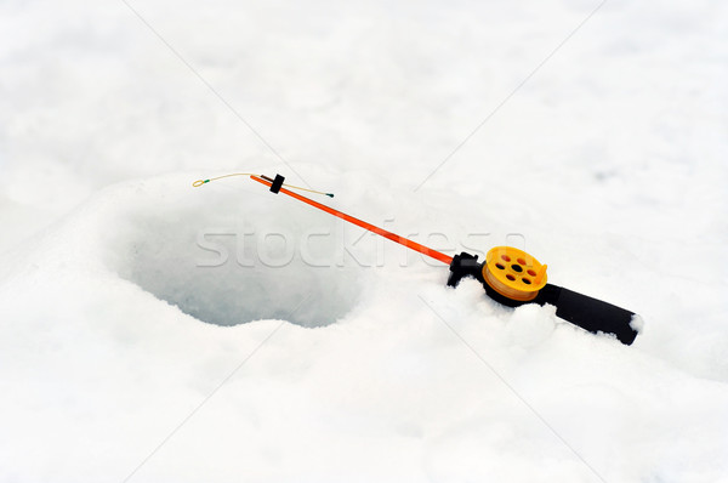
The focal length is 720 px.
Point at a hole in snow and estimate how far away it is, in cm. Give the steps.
Location: (238, 260)
Opposite edges: (109, 243), (359, 277)
Apparent span = √((359 - 109)² + (277 - 243)²) = 252 px
Physical span ≈ 25.7 cm
Depth = focal length · physical span / apparent span = 720 · 25.7 / 252 = 73.4 cm
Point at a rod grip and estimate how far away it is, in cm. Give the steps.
Location: (590, 313)
Opposite edges: (540, 291), (637, 331)
Apparent span = √((637 - 540)² + (331 - 291)²) = 105 px
Physical span ≈ 9.1 cm
Depth = focal length · physical span / apparent span = 720 · 9.1 / 105 = 62.4 cm
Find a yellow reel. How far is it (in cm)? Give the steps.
Location: (513, 273)
Opposite edges: (485, 259), (542, 287)
Apparent span = √((542 - 485)² + (287 - 259)²) = 64 px
Physical span ≈ 5.7 cm
Depth = focal length · physical span / apparent span = 720 · 5.7 / 64 = 64.1 cm
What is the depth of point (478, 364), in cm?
58.4
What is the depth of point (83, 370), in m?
0.554
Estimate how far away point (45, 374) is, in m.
0.548
